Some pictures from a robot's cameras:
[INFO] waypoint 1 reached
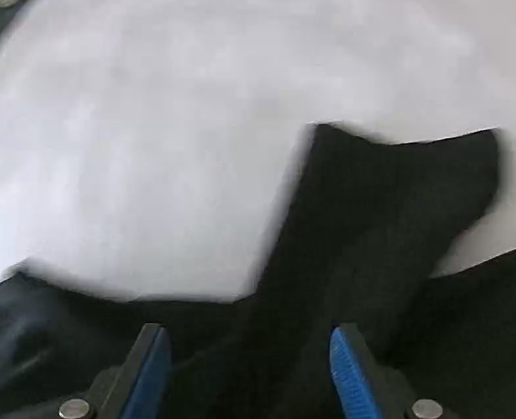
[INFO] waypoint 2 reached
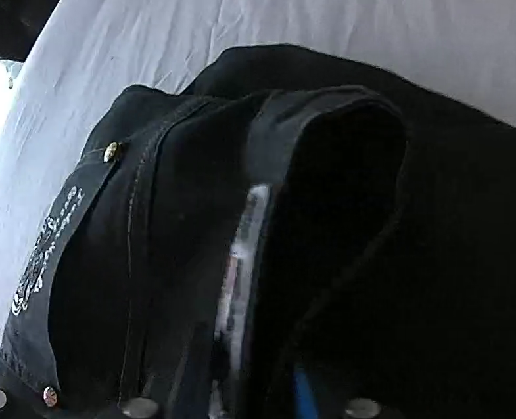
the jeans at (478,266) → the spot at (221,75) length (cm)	18
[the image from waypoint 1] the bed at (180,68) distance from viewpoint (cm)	47
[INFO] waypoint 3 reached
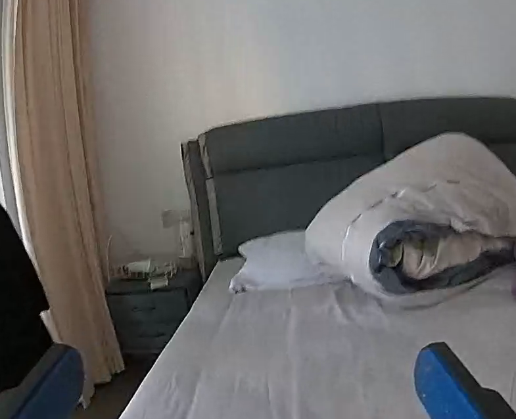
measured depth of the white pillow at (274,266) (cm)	154
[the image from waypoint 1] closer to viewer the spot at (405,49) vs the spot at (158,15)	spot at (405,49)
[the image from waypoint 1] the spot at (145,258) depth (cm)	30
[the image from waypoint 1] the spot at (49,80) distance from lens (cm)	53
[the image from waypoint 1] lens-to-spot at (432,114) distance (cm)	35
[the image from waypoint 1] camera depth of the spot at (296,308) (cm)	24
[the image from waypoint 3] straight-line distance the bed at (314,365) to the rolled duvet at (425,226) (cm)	53
